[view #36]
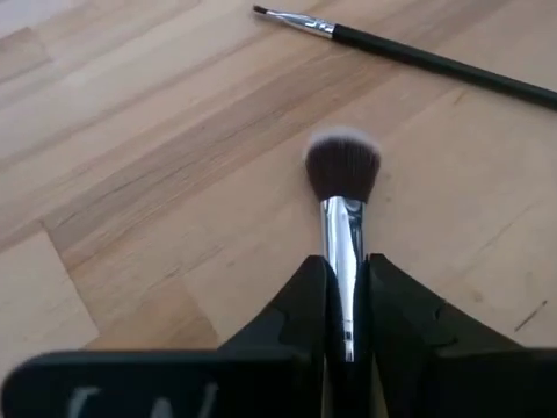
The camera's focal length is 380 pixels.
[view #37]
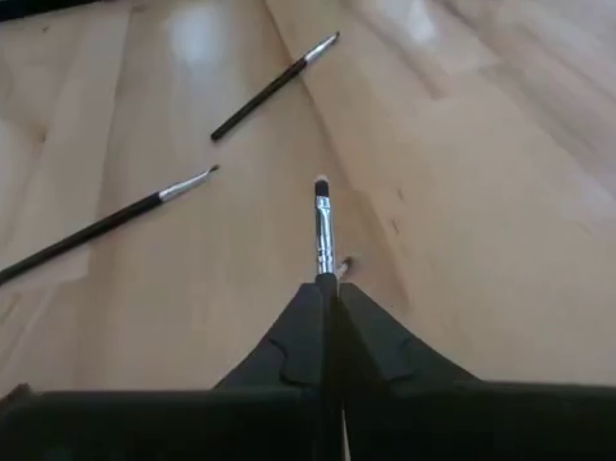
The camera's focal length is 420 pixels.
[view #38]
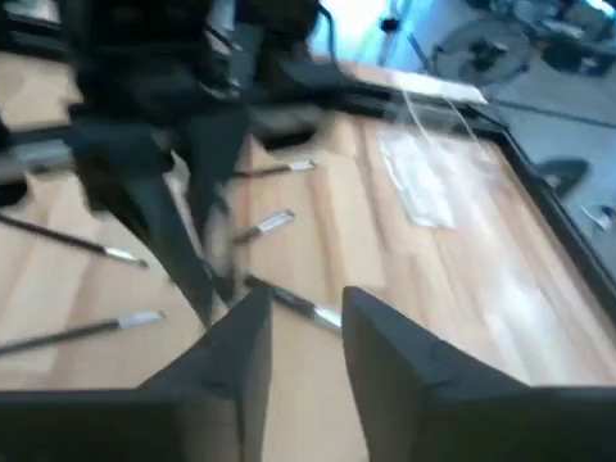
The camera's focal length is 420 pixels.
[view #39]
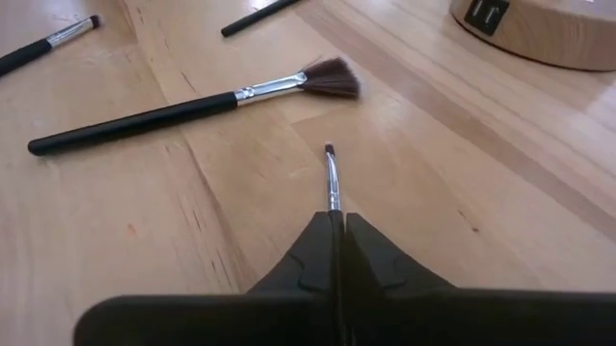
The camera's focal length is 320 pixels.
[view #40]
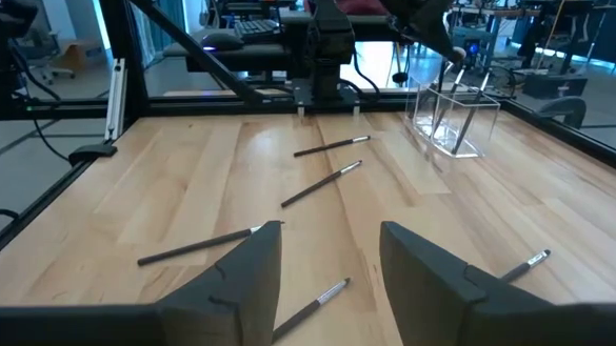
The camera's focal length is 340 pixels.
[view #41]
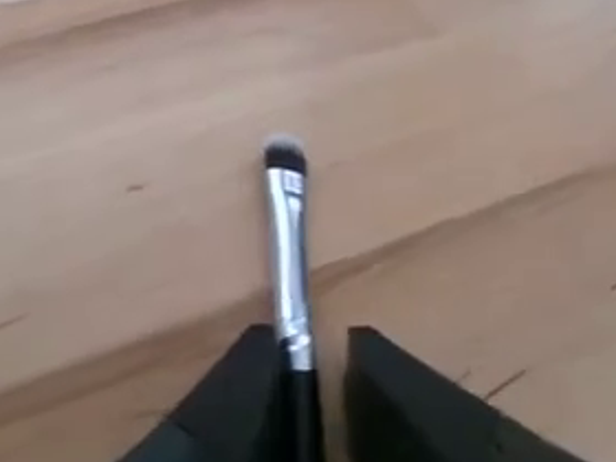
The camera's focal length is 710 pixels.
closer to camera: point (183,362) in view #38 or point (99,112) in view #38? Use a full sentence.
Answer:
Between point (183,362) in view #38 and point (99,112) in view #38, the one more in the foreground is point (183,362) in view #38.
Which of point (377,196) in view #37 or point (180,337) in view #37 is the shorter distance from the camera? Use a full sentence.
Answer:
In the depth comparison of point (377,196) in view #37 and point (180,337) in view #37, the closer one is point (180,337) in view #37.
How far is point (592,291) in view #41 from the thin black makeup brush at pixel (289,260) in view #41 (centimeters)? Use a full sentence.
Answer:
In the real scene, point (592,291) in view #41 and the thin black makeup brush at pixel (289,260) in view #41 are separated by 4.2 cm, point to point.
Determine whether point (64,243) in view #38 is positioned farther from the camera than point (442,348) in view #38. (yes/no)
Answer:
Yes
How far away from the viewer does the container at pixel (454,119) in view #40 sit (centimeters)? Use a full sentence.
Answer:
The distance between the lens and the container at pixel (454,119) in view #40 is 54.4 cm.
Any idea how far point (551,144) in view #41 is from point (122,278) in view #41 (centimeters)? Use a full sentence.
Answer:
Measured in 3D, the distance from point (551,144) in view #41 to point (122,278) in view #41 is 6.9 cm.
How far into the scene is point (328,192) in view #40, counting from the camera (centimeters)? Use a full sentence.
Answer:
Measured from the camera, point (328,192) in view #40 is 41.4 cm away.
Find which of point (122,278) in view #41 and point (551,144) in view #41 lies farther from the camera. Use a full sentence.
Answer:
Checking point (122,278) in view #41 against point (551,144) in view #41, the farther from the camera turns out to be point (551,144) in view #41.
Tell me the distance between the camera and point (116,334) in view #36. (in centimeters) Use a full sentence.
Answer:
Point (116,334) in view #36 sits 7.9 cm from the camera.
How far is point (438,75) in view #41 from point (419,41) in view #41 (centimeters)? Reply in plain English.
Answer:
Straight-line distance, point (438,75) in view #41 to point (419,41) in view #41: 0.9 cm.
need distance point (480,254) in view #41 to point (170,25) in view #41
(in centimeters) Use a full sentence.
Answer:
A string stretched from point (480,254) in view #41 to point (170,25) in view #41 would measure 6.4 cm.
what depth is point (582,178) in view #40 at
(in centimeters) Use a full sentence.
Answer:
Point (582,178) in view #40 appears at a camera distance of 45.7 cm.
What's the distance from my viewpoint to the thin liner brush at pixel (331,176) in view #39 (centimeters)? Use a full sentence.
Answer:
Seen from the camera, the thin liner brush at pixel (331,176) in view #39 lies at a depth of 11.8 cm.
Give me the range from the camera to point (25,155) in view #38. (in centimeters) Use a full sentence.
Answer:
The distance between the lens and point (25,155) in view #38 is 14.9 cm.
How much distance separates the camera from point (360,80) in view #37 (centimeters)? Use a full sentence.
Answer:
Relative to the camera, point (360,80) in view #37 sits at a depth of 29.2 cm.
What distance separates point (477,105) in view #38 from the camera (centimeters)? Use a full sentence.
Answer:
Relative to the camera, point (477,105) in view #38 sits at a depth of 71.6 cm.
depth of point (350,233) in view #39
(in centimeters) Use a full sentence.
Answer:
Judging by eye, point (350,233) in view #39 is 8.9 cm from the camera.
